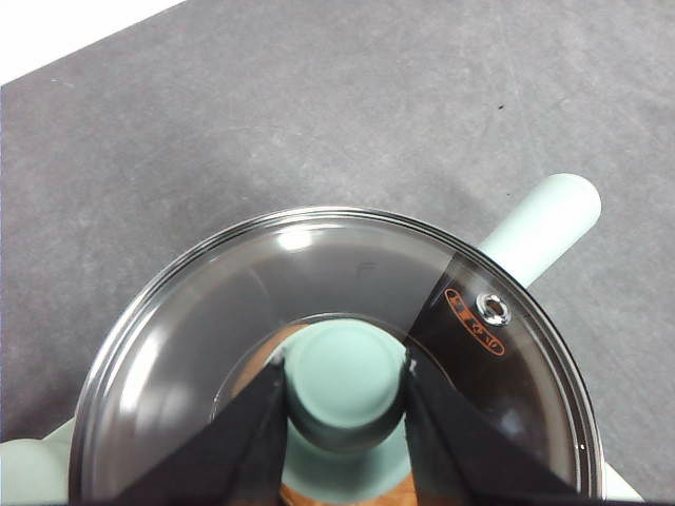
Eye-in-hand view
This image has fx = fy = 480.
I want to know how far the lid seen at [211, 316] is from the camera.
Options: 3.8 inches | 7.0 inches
7.0 inches
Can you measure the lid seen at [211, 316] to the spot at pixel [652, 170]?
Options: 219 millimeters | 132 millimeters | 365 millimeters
365 millimeters
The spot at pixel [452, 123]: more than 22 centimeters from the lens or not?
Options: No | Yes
Yes
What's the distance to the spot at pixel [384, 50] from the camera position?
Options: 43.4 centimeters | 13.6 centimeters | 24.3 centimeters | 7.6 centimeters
43.4 centimeters
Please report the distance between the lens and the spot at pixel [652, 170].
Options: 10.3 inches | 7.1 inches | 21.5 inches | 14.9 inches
14.9 inches
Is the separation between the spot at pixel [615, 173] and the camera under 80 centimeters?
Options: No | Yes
Yes
